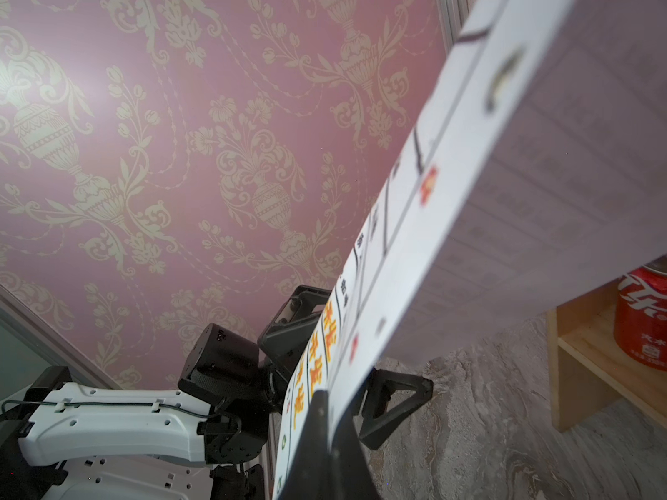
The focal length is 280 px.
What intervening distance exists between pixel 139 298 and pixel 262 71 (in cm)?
51.4

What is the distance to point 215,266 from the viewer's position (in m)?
0.629

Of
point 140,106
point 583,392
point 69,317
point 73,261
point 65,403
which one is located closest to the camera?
point 65,403

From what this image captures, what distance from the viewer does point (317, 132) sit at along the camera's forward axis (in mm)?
580

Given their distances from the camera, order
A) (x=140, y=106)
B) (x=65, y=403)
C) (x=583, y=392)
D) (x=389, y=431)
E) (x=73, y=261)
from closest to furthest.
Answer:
(x=389, y=431) → (x=65, y=403) → (x=583, y=392) → (x=140, y=106) → (x=73, y=261)

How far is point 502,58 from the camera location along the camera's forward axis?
0.047m

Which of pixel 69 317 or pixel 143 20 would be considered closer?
pixel 143 20

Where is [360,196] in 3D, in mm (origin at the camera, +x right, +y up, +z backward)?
(64, 119, -661)

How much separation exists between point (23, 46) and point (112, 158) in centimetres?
17.6

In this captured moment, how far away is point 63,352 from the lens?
592 millimetres

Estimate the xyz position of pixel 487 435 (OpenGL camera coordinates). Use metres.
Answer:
(0.256, -0.287, -0.481)

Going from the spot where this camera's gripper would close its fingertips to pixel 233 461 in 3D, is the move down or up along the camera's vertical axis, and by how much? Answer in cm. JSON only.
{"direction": "down", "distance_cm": 17.3}

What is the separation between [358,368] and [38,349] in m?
0.808

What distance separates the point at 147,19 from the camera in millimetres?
438

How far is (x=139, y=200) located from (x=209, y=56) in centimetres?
28.5

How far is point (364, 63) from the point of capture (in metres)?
0.556

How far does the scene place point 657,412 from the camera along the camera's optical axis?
26.4 cm

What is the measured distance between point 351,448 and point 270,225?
0.585 meters

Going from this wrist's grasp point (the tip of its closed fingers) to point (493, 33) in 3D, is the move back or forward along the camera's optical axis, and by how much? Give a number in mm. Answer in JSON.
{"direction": "back", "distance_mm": 46}

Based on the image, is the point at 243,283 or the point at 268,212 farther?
the point at 243,283

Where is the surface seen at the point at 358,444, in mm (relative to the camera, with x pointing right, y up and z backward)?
(6, -45, -71)

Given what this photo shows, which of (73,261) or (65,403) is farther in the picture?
(73,261)

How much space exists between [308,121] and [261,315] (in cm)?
44.2

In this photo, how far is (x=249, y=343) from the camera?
1.017 ft

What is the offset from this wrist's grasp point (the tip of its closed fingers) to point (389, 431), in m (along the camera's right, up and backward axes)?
(0.050, -0.093, -0.145)

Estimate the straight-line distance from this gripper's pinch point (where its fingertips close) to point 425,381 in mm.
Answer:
173

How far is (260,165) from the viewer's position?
573 mm
